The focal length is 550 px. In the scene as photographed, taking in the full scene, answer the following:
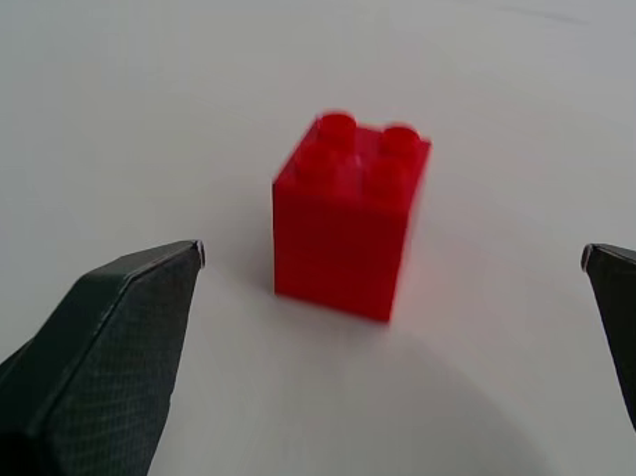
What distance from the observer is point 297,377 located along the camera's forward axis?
13.0cm

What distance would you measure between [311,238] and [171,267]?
50 mm

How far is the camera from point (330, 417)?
0.401 ft

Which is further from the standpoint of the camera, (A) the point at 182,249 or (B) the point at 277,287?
(B) the point at 277,287

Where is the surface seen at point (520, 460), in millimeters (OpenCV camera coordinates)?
(42, 46, 112)

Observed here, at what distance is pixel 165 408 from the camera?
0.278 feet

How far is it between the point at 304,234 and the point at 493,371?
56 mm

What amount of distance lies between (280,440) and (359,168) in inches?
2.52

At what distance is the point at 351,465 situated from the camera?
0.114m

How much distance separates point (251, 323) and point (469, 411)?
0.187 ft

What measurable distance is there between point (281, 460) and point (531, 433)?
5.3cm

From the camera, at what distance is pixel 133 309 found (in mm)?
74

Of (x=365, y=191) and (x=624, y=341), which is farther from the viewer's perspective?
(x=365, y=191)

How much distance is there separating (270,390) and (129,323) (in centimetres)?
6.1

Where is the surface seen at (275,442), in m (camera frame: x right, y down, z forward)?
(-0.009, 0.043, 0.117)

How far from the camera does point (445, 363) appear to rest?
13.3 cm

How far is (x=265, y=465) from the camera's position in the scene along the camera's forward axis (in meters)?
0.113

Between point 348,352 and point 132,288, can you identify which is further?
point 348,352

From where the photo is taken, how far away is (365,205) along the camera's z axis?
4.81 inches

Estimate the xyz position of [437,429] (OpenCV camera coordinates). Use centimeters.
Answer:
(2.6, 4.2, 11.9)

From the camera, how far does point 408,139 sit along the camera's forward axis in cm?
13.5
